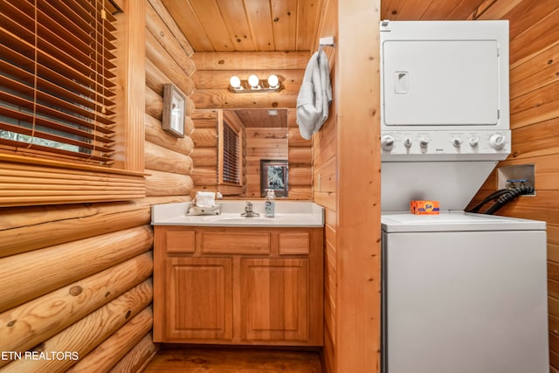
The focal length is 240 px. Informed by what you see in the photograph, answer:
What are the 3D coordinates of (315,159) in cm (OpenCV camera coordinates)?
(32, -24, 209)

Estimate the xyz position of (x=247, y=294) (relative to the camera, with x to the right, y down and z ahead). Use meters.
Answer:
(-0.21, 0.73, 1.61)

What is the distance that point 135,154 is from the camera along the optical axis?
1396 millimetres

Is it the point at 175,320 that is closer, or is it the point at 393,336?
the point at 393,336

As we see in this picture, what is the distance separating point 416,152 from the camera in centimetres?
132

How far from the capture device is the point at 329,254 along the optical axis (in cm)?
143

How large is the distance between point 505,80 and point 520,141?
0.38 meters

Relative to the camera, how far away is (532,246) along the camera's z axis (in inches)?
44.6

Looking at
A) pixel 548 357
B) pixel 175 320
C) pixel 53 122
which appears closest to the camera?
pixel 53 122

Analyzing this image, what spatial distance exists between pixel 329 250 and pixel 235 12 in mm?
1864

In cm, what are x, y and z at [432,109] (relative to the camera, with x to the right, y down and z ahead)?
(85, -42, 132)

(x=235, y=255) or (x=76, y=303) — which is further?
(x=235, y=255)

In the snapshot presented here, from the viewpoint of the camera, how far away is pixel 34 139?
998mm

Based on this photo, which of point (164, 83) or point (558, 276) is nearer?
point (558, 276)

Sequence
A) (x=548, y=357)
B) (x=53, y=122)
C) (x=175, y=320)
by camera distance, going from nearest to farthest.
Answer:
(x=53, y=122) < (x=548, y=357) < (x=175, y=320)

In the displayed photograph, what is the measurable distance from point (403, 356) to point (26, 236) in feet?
5.27

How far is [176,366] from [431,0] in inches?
113

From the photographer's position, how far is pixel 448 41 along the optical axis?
1321 mm

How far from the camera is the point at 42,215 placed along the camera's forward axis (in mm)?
901

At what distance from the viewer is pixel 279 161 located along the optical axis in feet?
7.45

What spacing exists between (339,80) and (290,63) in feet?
4.43

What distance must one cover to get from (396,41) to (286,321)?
1.83 meters

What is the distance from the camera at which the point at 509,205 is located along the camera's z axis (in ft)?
4.83
